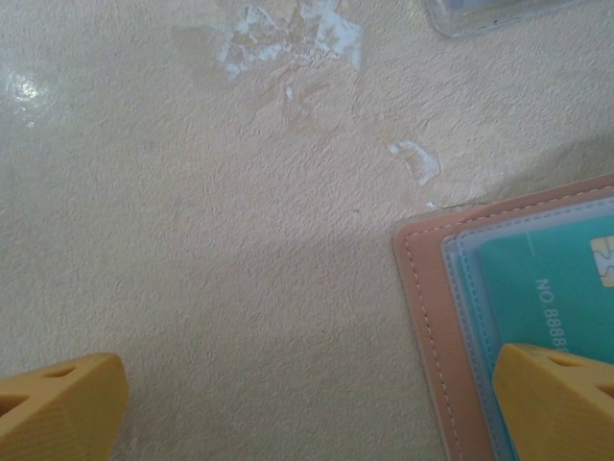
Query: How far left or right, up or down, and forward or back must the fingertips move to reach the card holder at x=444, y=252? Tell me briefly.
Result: Should be 1.5 inches to the right, 0.8 inches up and 0.8 inches forward.
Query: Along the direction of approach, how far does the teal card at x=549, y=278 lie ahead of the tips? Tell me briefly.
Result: About 0.3 inches along the axis.
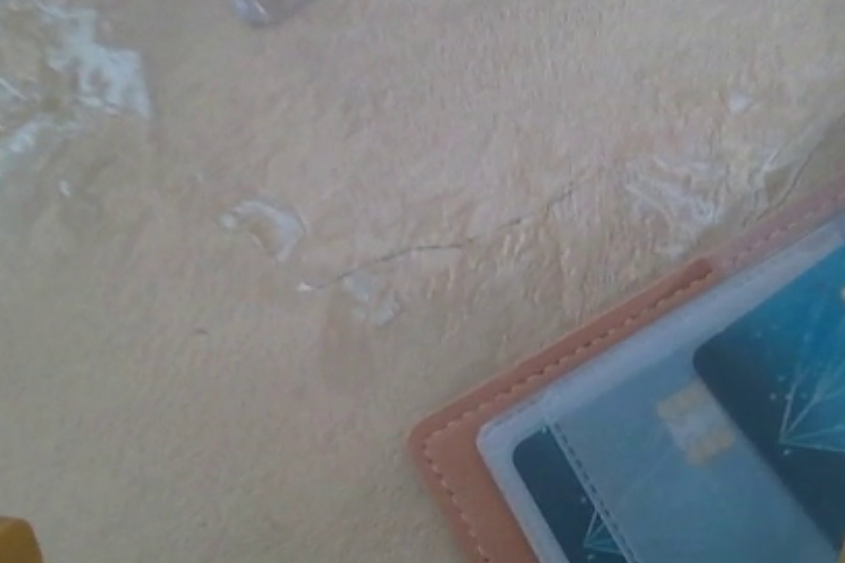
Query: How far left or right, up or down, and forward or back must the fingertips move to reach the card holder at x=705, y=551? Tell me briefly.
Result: Should be 1.6 inches to the right, 0.8 inches down and 0.7 inches forward.
